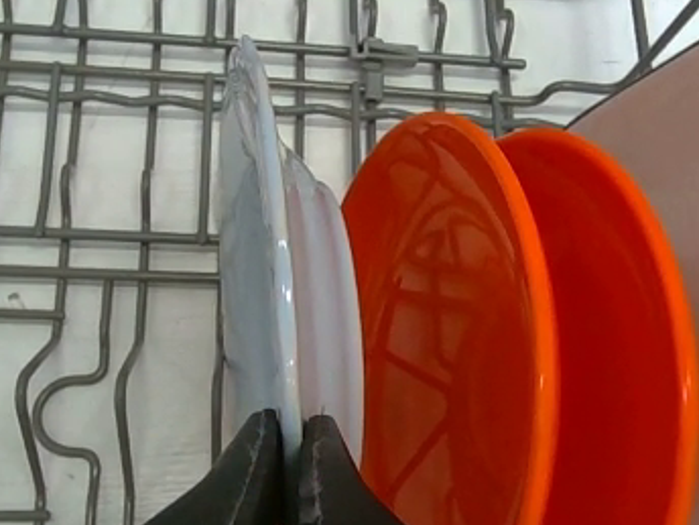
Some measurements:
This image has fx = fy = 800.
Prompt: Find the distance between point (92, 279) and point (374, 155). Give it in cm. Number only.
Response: 11.7

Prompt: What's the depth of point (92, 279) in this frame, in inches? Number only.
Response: 11.3

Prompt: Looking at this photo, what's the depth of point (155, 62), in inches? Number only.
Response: 12.7

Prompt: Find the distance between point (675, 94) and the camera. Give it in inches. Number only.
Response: 9.0

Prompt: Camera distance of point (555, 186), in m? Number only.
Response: 0.196

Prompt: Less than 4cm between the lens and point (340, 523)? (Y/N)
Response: N

